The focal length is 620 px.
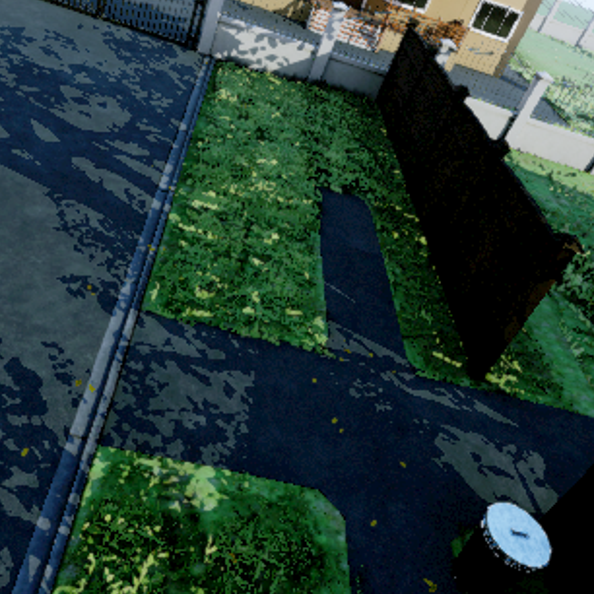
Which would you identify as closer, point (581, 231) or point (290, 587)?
point (290, 587)

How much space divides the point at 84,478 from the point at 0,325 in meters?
2.36

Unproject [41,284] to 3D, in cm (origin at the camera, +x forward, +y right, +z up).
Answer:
(817, -347, 19)

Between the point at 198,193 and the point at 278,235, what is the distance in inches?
66.7

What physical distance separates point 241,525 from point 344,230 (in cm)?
677

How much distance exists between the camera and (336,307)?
9947 millimetres

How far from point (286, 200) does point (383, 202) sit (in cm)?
252

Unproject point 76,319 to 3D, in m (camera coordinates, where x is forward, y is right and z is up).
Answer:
(7.94, -2.89, -0.27)

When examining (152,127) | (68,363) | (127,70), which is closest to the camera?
(68,363)

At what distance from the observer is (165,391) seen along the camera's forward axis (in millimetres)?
7543

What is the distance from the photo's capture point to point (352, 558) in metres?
6.68

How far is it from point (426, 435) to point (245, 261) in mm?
3867

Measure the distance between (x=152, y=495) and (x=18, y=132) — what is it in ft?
25.0

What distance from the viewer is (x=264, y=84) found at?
16.9m

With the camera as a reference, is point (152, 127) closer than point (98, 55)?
Yes

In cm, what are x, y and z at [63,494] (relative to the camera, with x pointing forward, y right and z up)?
(616, -233, -193)

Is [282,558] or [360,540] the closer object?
[282,558]

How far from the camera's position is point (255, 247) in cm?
1055

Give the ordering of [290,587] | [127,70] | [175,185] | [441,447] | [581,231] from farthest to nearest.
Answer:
[581,231], [127,70], [175,185], [441,447], [290,587]

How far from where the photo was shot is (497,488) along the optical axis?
26.7ft

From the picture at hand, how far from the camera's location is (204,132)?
13413 mm

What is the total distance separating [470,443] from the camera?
860 cm

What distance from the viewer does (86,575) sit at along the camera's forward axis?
5.66m
